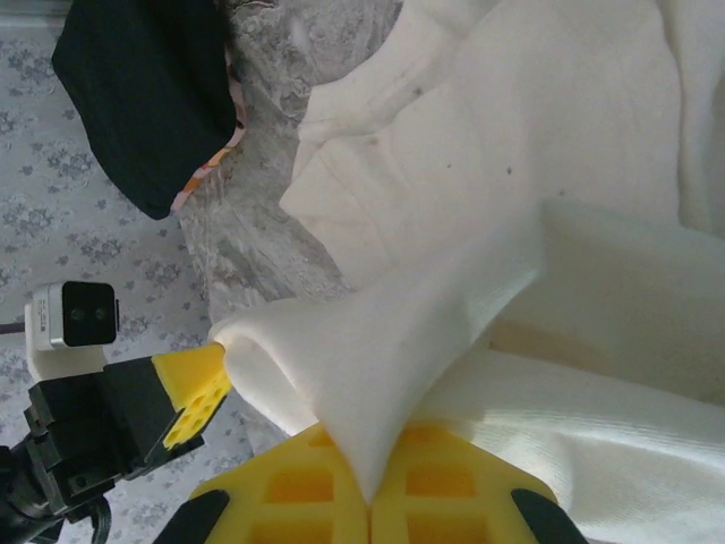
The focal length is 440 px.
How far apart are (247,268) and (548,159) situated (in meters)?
0.358

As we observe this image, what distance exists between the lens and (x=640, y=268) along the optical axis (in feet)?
0.453

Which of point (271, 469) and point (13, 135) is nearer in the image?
point (271, 469)

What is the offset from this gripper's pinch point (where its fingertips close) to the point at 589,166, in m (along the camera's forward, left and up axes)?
(0.073, -0.084, 0.076)

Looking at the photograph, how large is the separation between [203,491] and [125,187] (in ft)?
1.720

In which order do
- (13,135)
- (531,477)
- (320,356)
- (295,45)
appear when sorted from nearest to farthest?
(531,477) < (320,356) < (295,45) < (13,135)

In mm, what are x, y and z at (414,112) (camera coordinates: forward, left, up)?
(227, -26, 82)

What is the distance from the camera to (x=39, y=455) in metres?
0.231

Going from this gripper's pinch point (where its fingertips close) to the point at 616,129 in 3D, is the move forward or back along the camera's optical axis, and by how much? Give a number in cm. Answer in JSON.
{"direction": "forward", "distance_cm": 6.3}

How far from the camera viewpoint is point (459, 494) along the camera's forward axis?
0.070 meters

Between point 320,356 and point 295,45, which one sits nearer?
point 320,356

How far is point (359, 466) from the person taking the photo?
0.226 ft

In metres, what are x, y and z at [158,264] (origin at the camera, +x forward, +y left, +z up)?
(0.639, 0.299, 0.011)

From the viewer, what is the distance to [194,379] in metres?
0.247

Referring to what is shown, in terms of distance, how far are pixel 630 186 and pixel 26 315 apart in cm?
32.9

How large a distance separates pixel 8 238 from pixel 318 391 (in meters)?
0.616

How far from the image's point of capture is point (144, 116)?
1.316ft

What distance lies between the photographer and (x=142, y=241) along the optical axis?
622 millimetres

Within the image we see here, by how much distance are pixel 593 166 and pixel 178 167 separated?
35.7cm

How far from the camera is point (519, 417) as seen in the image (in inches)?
3.38

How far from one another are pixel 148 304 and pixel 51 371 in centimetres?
39.5

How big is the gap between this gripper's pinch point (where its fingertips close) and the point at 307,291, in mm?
299

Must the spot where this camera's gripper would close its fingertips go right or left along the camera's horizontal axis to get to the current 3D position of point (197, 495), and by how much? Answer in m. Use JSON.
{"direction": "left", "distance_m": 0.025}

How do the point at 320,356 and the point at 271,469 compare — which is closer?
the point at 271,469

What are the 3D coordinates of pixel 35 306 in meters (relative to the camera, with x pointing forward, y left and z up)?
(0.268, 0.201, -0.021)

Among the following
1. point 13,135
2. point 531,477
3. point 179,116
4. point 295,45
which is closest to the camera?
point 531,477

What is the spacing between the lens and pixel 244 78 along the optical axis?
1.149 ft
